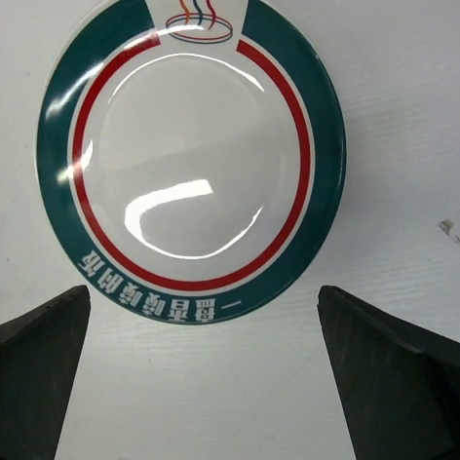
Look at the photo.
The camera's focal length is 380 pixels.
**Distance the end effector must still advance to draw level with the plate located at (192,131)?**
148 mm

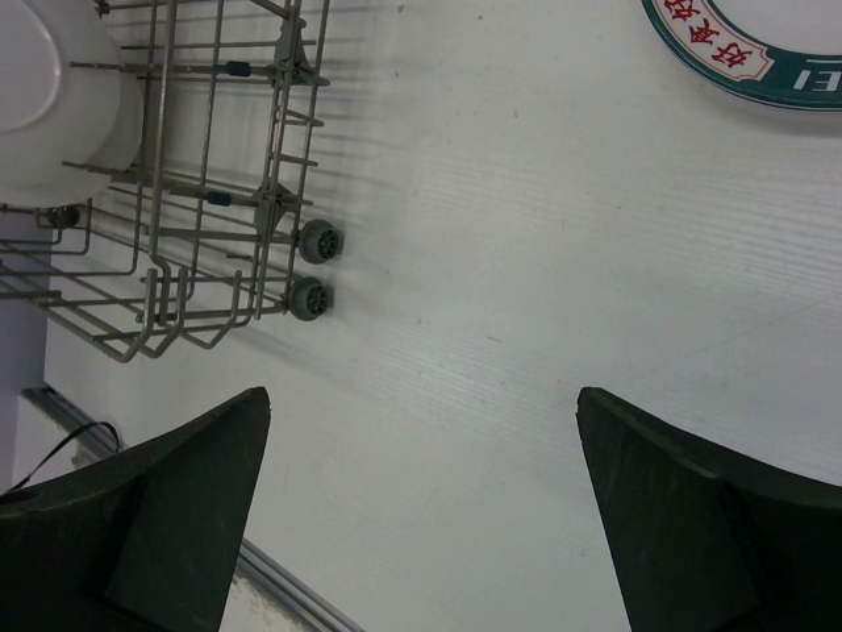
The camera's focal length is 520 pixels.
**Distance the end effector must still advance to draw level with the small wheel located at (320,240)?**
235 mm

